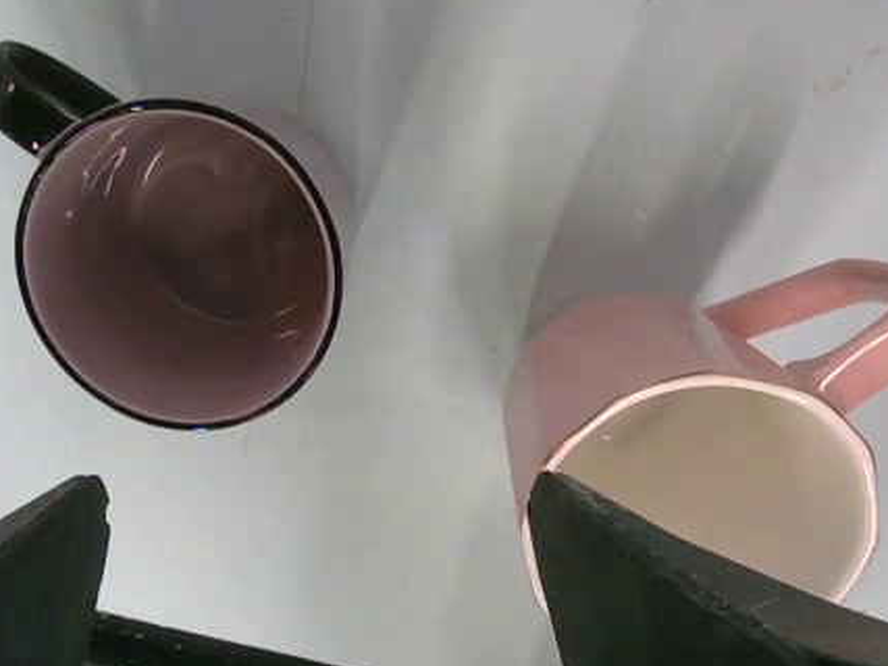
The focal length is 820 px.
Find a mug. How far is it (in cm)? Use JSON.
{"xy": [177, 250], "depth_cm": 29.4}
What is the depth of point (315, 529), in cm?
33.8
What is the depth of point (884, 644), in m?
0.070
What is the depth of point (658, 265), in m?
0.282
